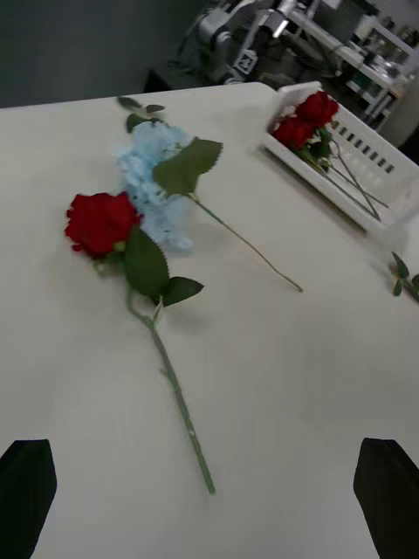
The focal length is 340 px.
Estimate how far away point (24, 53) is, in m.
2.031
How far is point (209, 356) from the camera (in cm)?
37.2
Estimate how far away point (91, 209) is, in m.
0.332
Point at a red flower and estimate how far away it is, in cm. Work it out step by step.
Position in the image: (100, 222)
Endpoints: (65, 227), (134, 224)
Span in the image = sqrt((134 - 65)^2 + (227 - 224)^2) = 69 px
True span ≈ 6.7 cm
Distance = focal length * true span / span in the image = 340 * 6.7 / 69 = 33.0 cm
